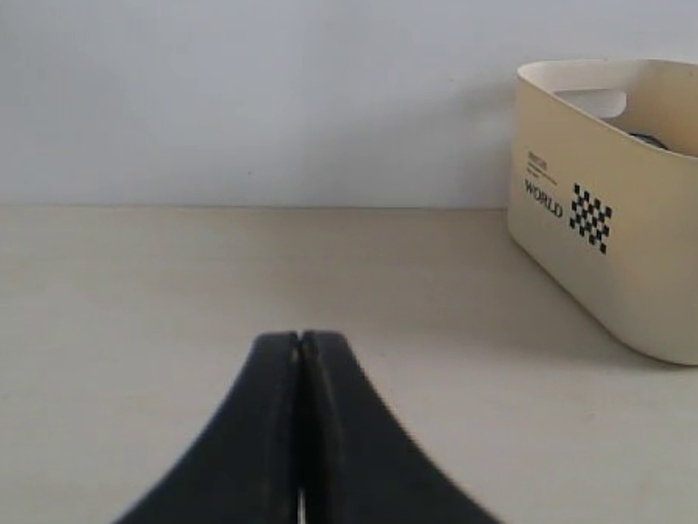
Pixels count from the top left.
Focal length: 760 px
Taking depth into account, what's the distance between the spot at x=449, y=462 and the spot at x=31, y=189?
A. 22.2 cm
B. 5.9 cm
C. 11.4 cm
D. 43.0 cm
D
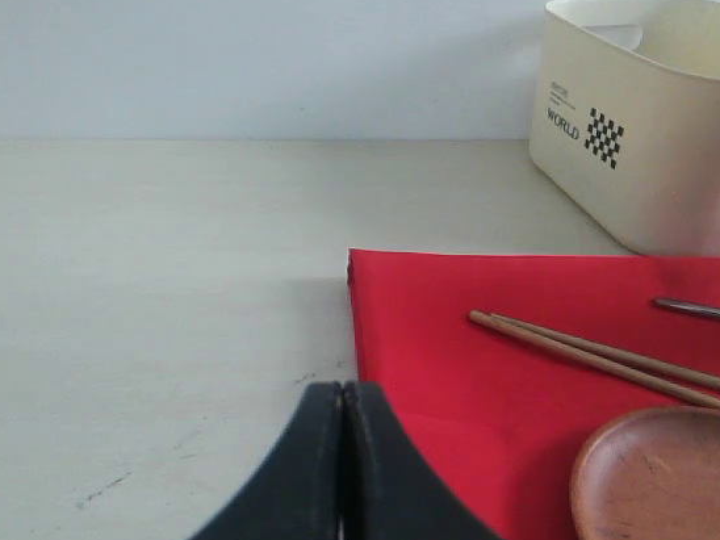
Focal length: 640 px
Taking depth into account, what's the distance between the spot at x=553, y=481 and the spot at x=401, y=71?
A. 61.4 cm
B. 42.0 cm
B
